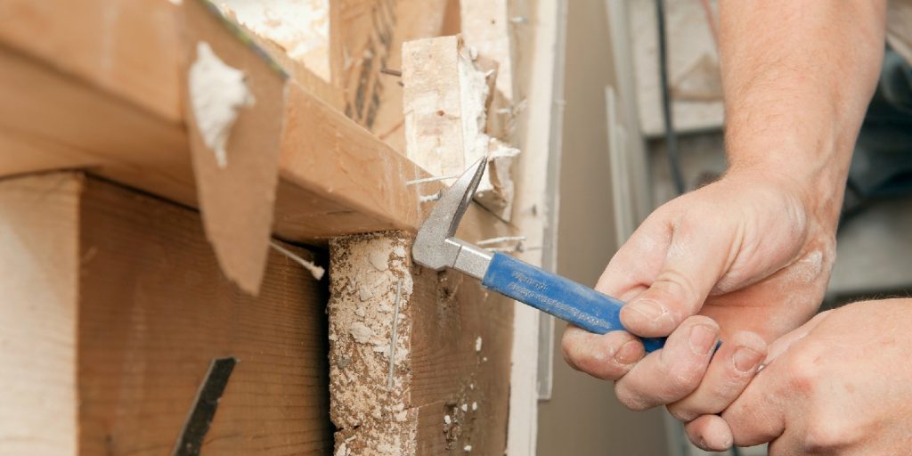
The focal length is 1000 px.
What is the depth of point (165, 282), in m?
0.479
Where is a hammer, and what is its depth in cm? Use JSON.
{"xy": [509, 268], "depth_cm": 61.3}
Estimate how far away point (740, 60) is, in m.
0.885
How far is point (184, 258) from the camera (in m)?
0.492
